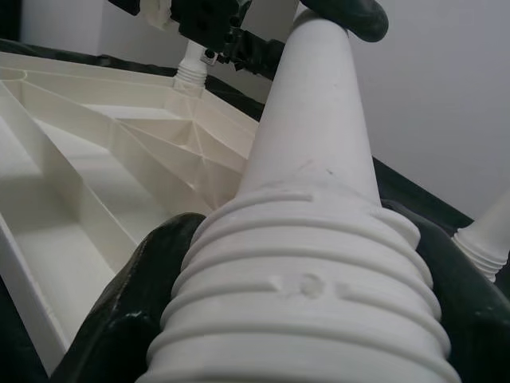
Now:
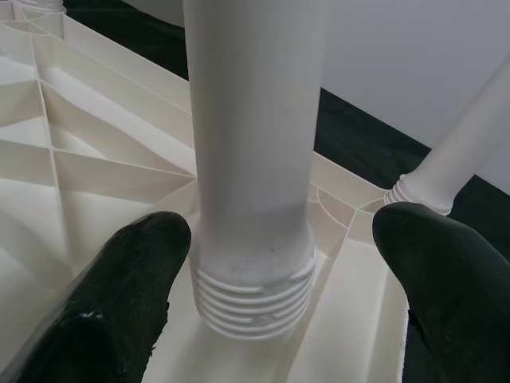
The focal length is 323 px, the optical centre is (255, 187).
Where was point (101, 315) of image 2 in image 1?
on the gripper
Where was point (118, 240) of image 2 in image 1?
on the gripper
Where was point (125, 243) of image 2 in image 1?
on the gripper
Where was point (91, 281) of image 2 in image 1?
on the gripper
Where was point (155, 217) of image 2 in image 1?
on the gripper
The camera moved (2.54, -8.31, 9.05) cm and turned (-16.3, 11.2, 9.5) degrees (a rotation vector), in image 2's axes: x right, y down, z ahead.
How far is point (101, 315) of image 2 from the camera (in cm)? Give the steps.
In image 1: it moves with the camera, so can't triangulate
Estimated depth ≈ 5.8 cm
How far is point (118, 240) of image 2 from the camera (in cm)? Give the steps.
In image 1: it moves with the camera, so can't triangulate
Estimated depth ≈ 7.6 cm
